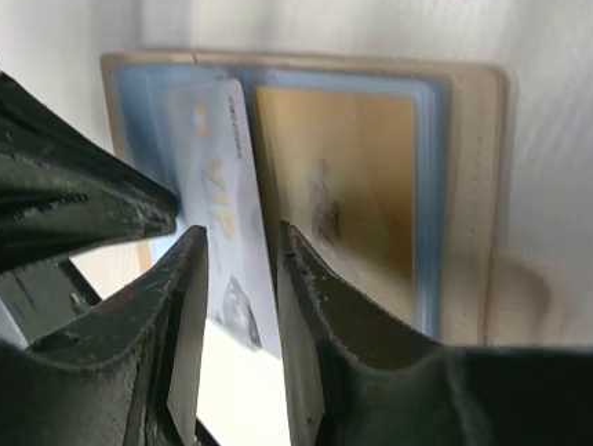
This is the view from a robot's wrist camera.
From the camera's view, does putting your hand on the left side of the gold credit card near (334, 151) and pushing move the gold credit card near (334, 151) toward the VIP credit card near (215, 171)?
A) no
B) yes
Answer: A)
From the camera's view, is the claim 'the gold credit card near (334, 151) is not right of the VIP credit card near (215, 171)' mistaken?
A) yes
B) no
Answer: A)
